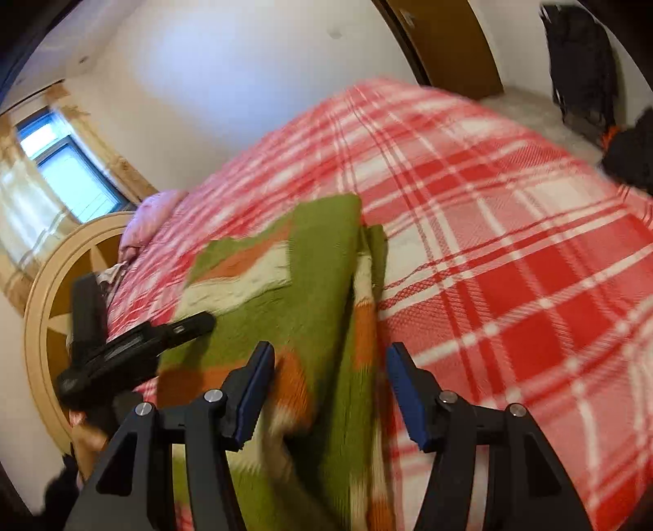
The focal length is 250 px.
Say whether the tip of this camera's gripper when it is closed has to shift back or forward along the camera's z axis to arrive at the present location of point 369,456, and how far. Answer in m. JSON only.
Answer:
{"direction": "back", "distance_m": 0.032}

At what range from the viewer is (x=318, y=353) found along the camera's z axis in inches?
4.78

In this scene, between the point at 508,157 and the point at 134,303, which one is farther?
the point at 134,303

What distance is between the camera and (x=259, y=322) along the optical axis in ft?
0.52

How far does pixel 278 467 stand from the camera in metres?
0.09

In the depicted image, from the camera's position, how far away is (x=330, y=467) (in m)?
0.10

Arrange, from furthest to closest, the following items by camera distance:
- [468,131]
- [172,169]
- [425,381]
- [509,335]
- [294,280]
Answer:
[172,169], [468,131], [294,280], [509,335], [425,381]

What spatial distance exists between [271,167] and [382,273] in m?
0.49

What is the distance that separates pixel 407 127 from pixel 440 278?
0.29 m

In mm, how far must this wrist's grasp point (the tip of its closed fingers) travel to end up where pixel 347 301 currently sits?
33

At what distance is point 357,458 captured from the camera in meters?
0.10

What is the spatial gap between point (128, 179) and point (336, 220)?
216.7 cm

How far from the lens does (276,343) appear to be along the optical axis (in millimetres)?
135

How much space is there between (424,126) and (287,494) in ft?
1.37

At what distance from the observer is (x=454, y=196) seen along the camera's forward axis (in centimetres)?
18.9

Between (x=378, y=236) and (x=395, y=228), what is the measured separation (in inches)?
0.72

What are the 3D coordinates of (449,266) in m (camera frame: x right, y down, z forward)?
(0.081, -0.010, 0.155)

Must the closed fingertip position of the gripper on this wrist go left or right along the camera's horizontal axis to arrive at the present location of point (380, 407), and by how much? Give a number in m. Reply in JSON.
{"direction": "right", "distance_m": 0.026}

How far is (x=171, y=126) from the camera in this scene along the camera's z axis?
1637 mm

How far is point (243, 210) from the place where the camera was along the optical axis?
0.45 metres

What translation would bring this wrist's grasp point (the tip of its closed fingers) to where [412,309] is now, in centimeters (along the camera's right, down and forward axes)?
(5.2, -1.9, 2.4)

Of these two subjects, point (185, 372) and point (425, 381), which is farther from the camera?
point (185, 372)

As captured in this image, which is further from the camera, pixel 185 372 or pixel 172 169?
pixel 172 169

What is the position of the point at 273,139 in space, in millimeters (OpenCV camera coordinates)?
(-218, -553, 858)

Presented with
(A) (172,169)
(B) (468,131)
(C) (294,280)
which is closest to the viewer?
(C) (294,280)

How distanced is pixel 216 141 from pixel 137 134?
0.90m

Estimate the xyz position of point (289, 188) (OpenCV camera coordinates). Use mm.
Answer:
(-66, -151, 392)
